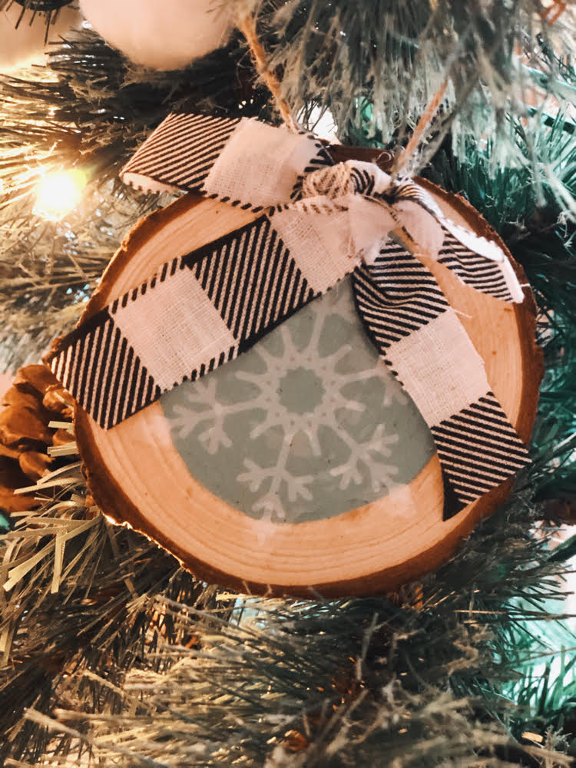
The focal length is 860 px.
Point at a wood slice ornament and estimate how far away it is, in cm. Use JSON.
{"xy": [298, 435], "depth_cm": 15.8}
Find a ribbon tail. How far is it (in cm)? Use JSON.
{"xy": [438, 373], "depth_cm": 15.8}
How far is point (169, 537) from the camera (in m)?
0.16
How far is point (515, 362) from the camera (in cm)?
16.2
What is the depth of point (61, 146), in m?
0.18
